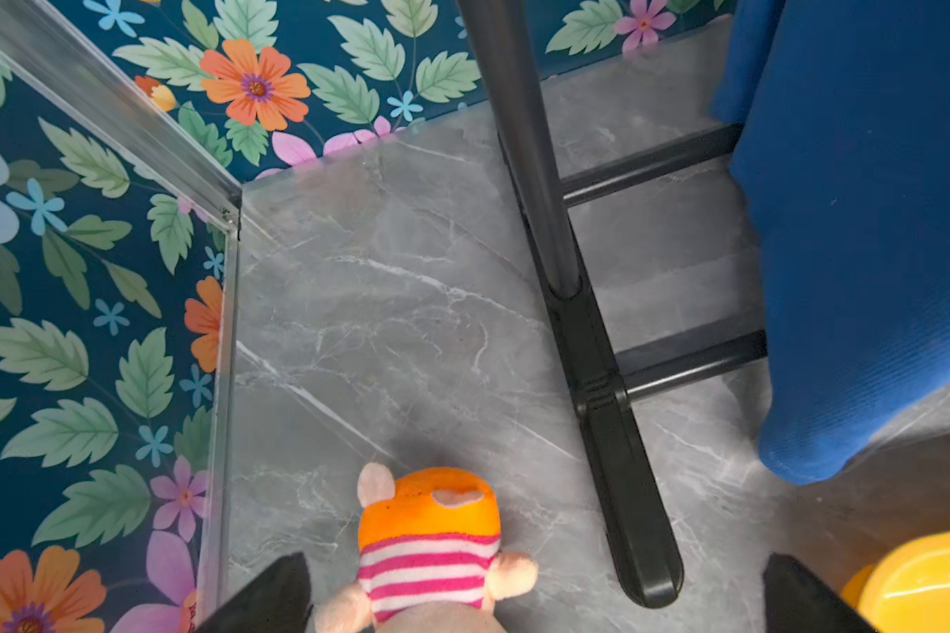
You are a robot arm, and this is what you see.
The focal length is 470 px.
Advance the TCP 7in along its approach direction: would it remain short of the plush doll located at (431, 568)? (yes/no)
No
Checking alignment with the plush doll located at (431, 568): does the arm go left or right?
left
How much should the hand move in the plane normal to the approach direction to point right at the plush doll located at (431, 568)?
Left: 2.3in and down: 5.4in
